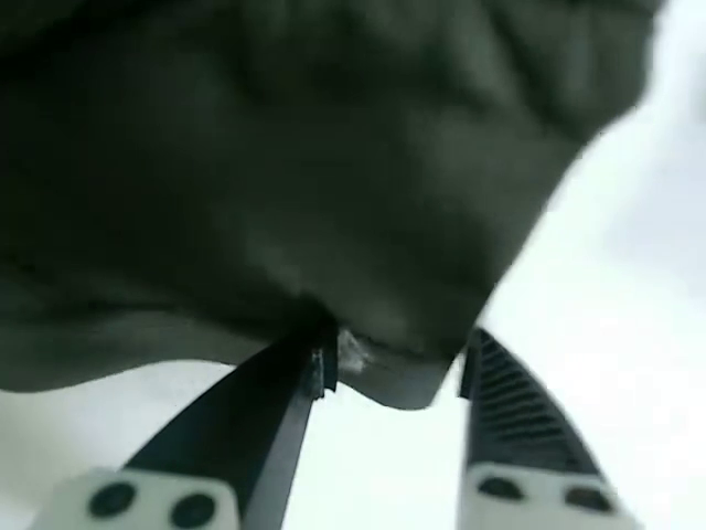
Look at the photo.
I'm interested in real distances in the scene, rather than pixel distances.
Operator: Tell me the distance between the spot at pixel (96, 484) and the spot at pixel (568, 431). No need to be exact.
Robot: About 8 cm
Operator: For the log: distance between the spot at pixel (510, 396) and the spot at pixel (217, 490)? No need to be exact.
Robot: About 6 cm
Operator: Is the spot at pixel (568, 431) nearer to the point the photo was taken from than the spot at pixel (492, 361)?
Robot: Yes
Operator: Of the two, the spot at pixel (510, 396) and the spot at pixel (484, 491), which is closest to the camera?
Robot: The spot at pixel (484, 491)
